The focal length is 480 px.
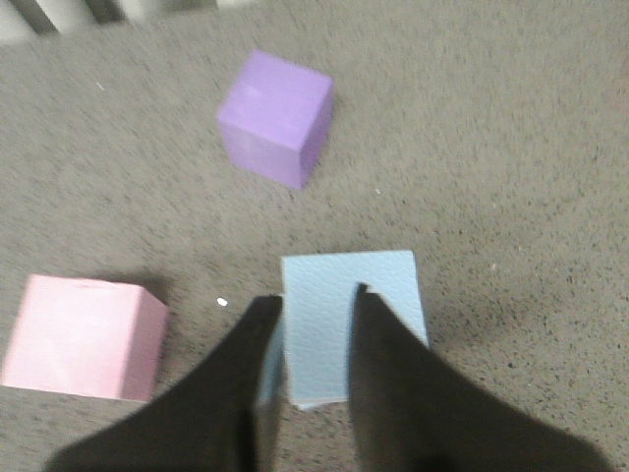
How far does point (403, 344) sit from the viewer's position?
0.091 metres

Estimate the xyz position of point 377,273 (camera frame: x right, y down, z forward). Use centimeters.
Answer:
(2.7, 2.6, 21.0)

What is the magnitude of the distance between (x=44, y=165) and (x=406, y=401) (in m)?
0.368

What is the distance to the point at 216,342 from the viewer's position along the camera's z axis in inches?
12.48

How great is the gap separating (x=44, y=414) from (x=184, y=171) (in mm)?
181

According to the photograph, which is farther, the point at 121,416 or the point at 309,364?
the point at 121,416

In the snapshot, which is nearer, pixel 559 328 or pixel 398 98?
pixel 559 328

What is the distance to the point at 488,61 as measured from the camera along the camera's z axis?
0.410m

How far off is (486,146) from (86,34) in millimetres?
343

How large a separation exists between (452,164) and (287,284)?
0.213 m

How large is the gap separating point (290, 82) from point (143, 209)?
140 millimetres

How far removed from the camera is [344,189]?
1.185 feet

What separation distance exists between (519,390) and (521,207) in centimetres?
12.9

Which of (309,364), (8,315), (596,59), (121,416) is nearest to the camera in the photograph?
(309,364)

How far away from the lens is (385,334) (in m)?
0.096

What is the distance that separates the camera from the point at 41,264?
33.4 cm

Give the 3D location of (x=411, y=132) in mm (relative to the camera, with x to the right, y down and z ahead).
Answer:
(76, -65, 382)

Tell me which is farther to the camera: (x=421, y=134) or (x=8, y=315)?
(x=421, y=134)

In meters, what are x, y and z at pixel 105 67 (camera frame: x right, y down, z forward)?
(-0.172, -0.120, 0.398)

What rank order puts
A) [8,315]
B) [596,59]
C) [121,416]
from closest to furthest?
[121,416] → [8,315] → [596,59]

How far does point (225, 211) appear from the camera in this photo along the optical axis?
0.352m

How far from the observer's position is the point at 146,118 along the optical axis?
38.1cm

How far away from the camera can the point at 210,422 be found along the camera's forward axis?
6.5cm
